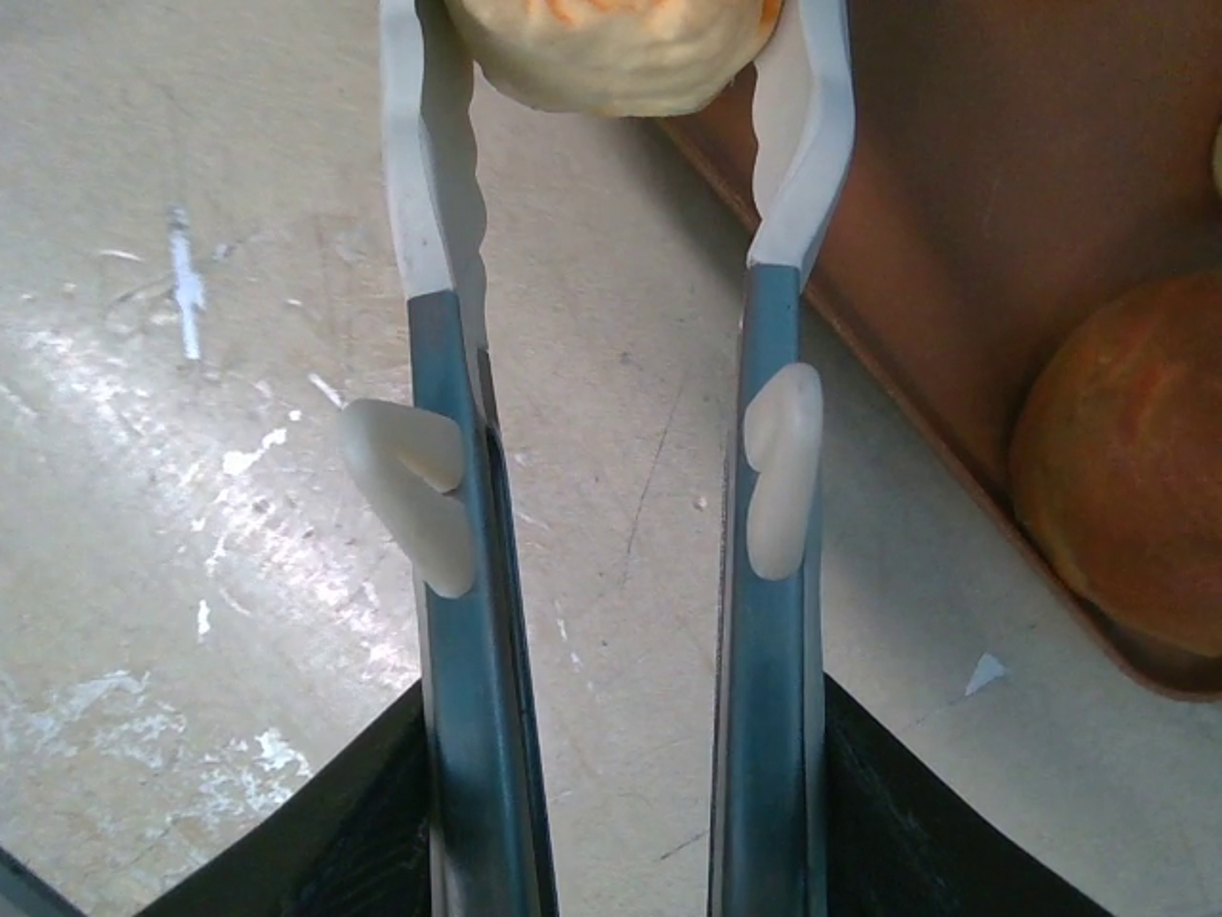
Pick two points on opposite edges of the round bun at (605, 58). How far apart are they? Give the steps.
Physical size: about 4.3 cm
Endpoints: (476, 58), (753, 58)
Size in the image = 753 - 476 = 277 px
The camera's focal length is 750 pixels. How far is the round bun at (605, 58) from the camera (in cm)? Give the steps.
Distance from the camera = focal length * physical size / size in the image = 750 * 4.3 / 277 = 11.6 cm
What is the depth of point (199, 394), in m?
0.193
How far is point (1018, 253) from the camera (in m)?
0.195
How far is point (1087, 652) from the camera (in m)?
0.214
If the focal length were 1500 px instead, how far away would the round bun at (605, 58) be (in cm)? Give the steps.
Distance from the camera = focal length * physical size / size in the image = 1500 * 4.3 / 277 = 23.3 cm
